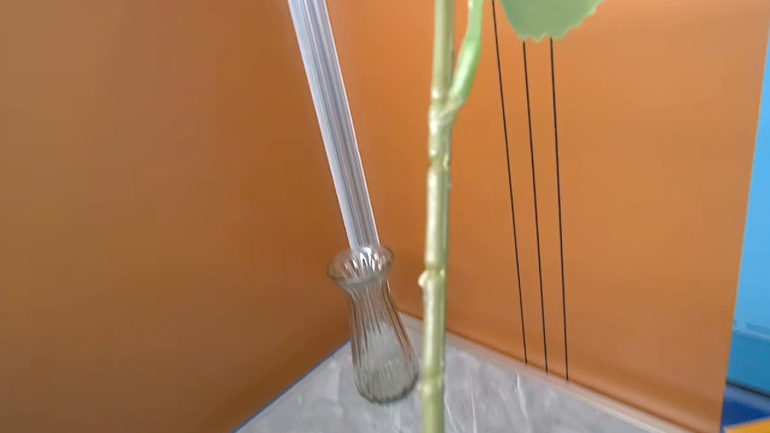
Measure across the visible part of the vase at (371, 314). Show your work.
Real span ≈ 22.8 cm
Edge pixels: (356, 249), (393, 401)
Span in pixels = √((393 - 356)² + (401 - 249)²) = 156 px
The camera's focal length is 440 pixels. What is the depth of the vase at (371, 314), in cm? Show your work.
Distance = focal length × real span / span in pixels = 440 × 22.8 / 156 = 64.3 cm
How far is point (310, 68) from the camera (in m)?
0.748
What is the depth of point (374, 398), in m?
0.685
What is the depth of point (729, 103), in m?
0.417
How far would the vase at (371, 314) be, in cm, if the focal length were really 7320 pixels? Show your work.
Distance = focal length × real span / span in pixels = 7320 × 22.8 / 156 = 1069.8 cm
